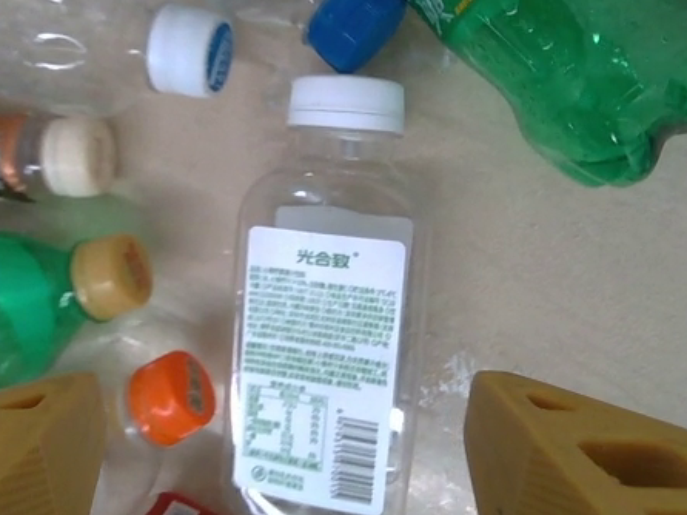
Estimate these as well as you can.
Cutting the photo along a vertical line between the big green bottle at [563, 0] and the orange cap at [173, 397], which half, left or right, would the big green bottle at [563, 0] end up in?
Right.
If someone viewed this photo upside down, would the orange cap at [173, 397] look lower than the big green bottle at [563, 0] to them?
No.
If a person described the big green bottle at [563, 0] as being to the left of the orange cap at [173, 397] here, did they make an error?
Yes.
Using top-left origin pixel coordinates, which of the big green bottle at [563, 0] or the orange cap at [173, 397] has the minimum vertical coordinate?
The big green bottle.
